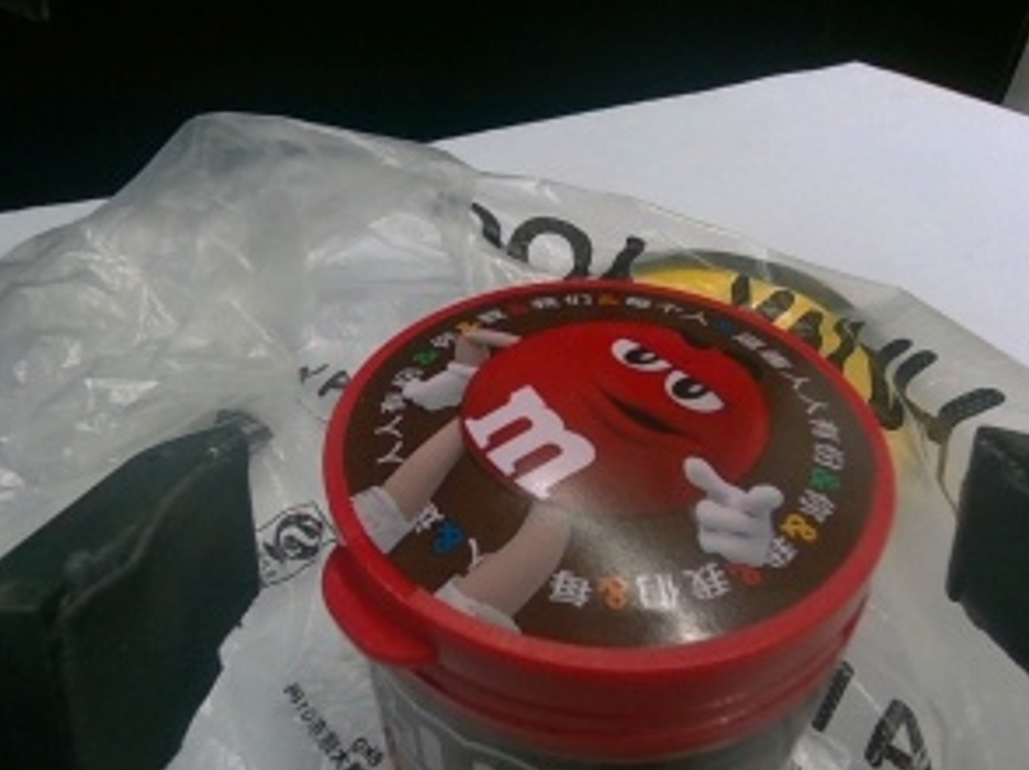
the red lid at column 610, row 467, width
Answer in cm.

5.7

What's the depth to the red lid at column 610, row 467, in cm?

7.9

